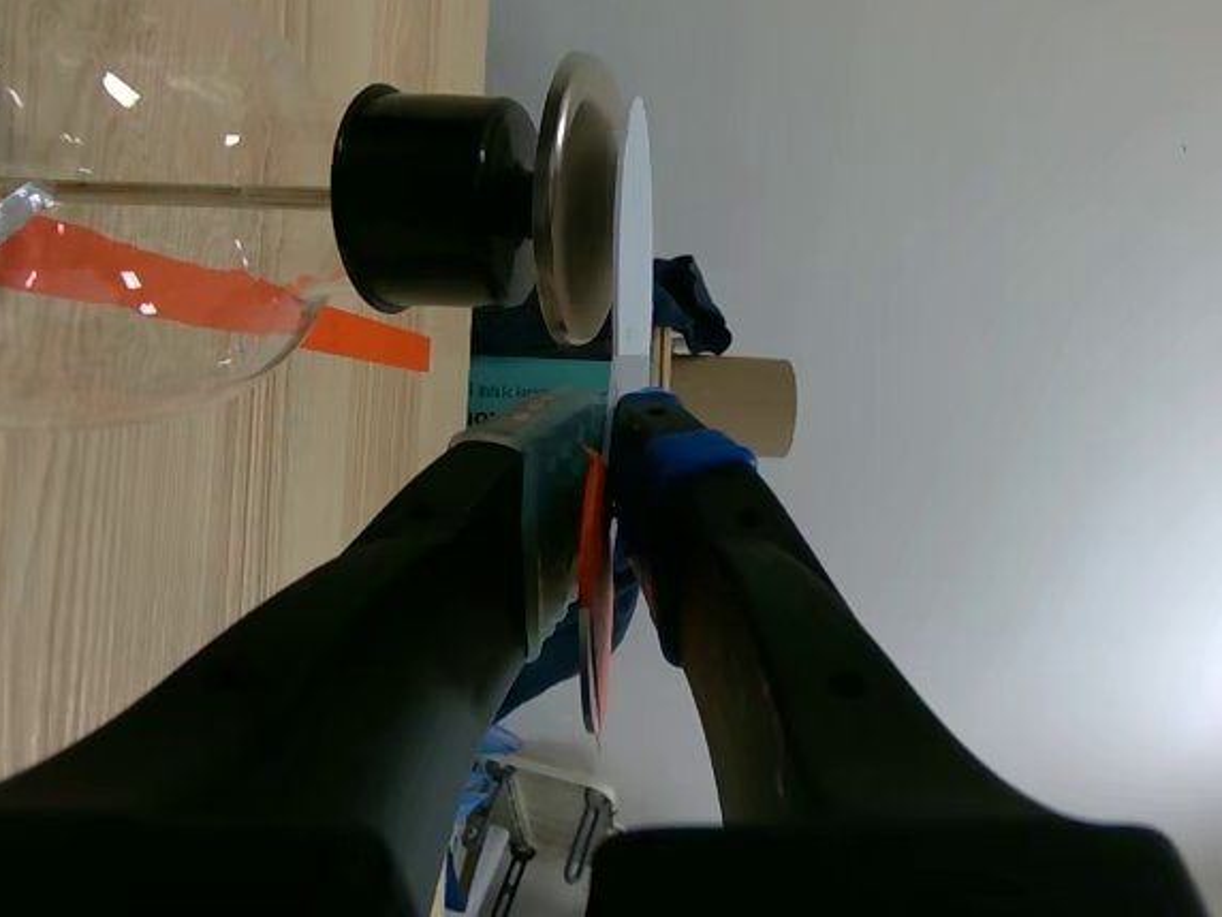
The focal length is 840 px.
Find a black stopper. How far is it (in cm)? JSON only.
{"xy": [430, 199], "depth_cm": 13.1}
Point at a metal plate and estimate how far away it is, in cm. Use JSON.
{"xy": [573, 172], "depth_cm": 12.8}
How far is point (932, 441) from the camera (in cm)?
124.8
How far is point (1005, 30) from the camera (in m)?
0.926
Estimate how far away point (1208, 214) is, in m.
1.008
